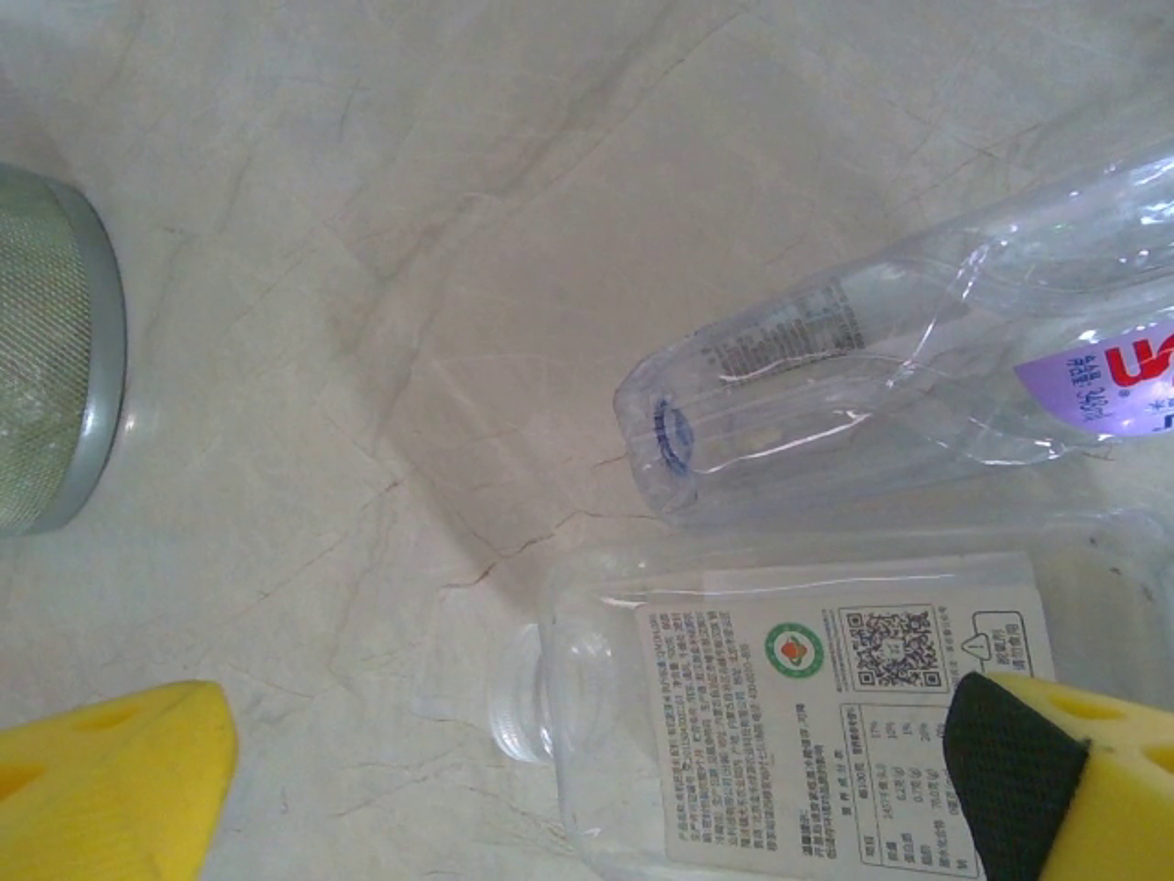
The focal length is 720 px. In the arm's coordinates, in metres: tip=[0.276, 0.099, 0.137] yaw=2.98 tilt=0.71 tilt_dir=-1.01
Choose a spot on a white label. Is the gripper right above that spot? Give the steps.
White label: at (800, 683)
Where the gripper would land: (759, 614)
Error right in the picture: about 0.008 m
Error up in the picture: about -0.015 m
Picture right, in the arm's axes = (cos(yaw), sin(yaw)) = (cos(2.98), sin(2.98)) = (-0.987, 0.161)
Picture up, in the arm's axes = (-sin(yaw), cos(yaw)) = (-0.161, -0.987)
Move = error right * picture right + error up * picture up = 0.008 * (-0.987, 0.161) + (-0.015) * (-0.161, -0.987) = (-0.005, 0.016) m
Target = tip + move = (0.276, 0.099) + (-0.005, 0.016) = (0.271, 0.115) m
Distance to move = sqrt((-0.005)^2 + 0.016^2) = 0.017 m
Lined up (within 0.02 m)? 0.017 < 0.02, so yes
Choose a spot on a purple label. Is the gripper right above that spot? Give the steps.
Purple label: at (1110, 386)
Where the gripper would land: (759, 614)
Error right in the picture: about 0.065 m
Error up in the picture: about 0.045 m
Picture right, in the arm's axes = (cos(yaw), sin(yaw)) = (cos(2.98), sin(2.98)) = (-0.987, 0.161)
Picture up, in the arm's axes = (-sin(yaw), cos(yaw)) = (-0.161, -0.987)
Move = error right * picture right + error up * picture up = 0.065 * (-0.987, 0.161) + 0.045 * (-0.161, -0.987) = (-0.071, -0.034) m
Target = tip + move = (0.276, 0.099) + (-0.071, -0.034) = (0.205, 0.065) m
Distance to move = sqrt((-0.071)^2 + (-0.034)^2) = 0.079 m
Lined up (within 0.02 m)? 0.079 >= 0.02, so no
